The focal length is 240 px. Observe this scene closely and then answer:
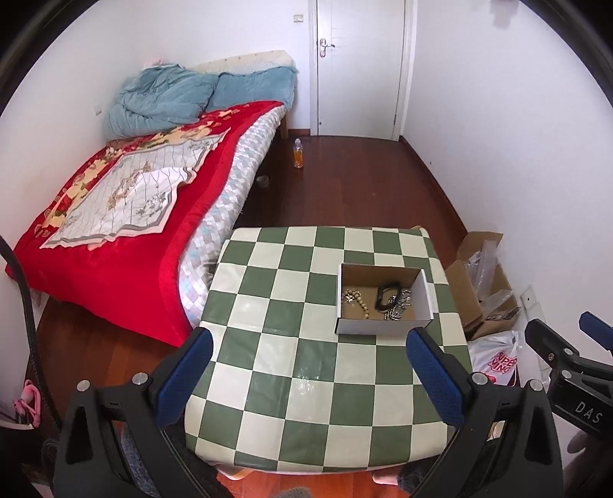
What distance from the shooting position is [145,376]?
6.6 centimetres

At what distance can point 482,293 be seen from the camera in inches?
34.05

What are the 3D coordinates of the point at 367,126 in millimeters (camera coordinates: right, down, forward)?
(615, -1379, 2101)

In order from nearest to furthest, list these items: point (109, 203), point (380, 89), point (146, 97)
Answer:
point (109, 203)
point (146, 97)
point (380, 89)

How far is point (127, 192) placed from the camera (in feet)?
2.52

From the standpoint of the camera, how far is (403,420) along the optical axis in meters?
0.33

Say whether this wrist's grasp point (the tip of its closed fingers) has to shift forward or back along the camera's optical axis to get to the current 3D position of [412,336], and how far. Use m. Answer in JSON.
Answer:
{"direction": "back", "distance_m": 0.025}

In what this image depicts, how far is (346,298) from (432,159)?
164.1cm

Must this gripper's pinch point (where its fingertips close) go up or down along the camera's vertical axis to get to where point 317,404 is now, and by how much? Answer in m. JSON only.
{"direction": "down", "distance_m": 0.219}

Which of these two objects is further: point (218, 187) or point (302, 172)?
point (302, 172)

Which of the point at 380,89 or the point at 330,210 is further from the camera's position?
the point at 380,89

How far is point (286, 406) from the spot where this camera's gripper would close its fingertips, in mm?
317

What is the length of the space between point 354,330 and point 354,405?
14.4 cm

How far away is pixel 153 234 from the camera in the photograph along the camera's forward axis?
54.5 centimetres

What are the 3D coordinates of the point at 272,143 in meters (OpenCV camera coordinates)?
(-0.347, -1.131, 2.079)

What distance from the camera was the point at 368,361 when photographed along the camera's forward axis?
1.329 ft

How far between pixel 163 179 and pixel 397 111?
2.21 meters

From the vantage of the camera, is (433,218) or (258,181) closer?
(433,218)

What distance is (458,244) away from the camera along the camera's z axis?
121.6cm

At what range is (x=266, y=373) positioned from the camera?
1.293ft

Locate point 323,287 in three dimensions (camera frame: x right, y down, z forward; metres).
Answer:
(0.034, 0.060, 0.516)

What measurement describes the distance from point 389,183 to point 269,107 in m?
1.04

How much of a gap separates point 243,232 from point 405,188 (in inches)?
54.00

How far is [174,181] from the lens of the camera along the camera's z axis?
2.462ft

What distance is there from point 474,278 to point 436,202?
2.564ft

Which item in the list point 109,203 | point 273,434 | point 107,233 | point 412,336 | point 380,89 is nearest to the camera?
point 412,336

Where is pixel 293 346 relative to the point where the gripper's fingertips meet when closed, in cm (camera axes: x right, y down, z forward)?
(-2.8, 13.2, 29.8)
